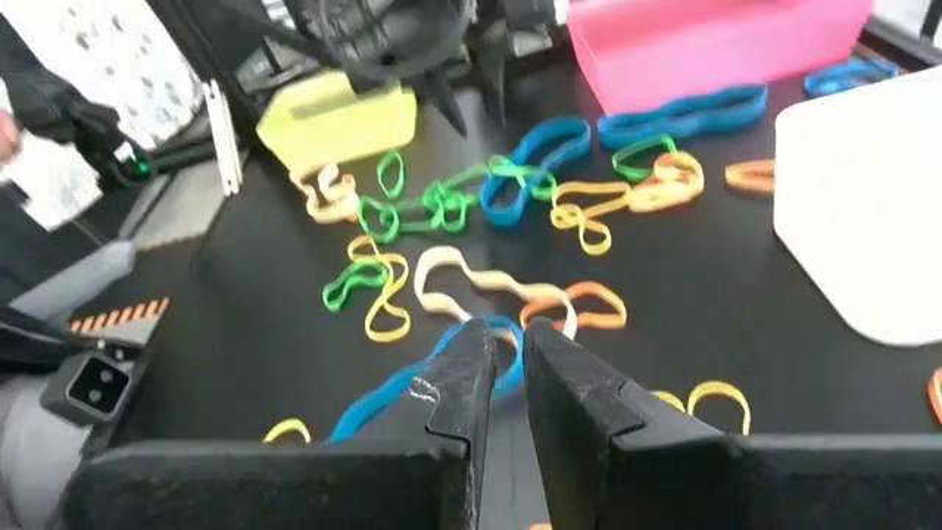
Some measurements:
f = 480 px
Q1. Robot, how far forward along the gripper's pointing direction is the pink basket located at <666, 50> from your fingertips?
A1. about 0.382 m

Q2. Sideways distance, fingertips to the pink basket located at <666, 50>?
A2. right: 0.170 m

Q3. Which direction, up or down in its own view, must the hand go to point right at the pink basket located at <666, 50>?
A3. up

